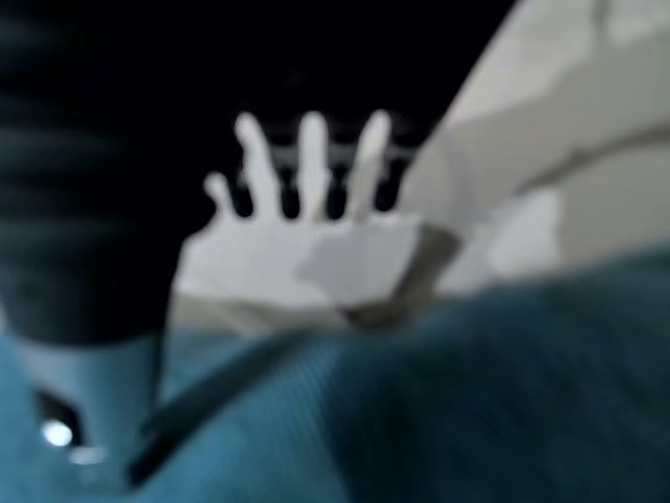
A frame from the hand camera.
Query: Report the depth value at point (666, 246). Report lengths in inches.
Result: 5.3
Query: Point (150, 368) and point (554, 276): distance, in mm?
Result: 149
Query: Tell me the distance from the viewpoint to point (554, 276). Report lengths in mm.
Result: 130
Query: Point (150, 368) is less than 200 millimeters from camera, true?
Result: Yes.
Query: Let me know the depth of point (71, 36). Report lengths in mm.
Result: 43
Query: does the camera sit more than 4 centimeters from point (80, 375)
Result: Yes.
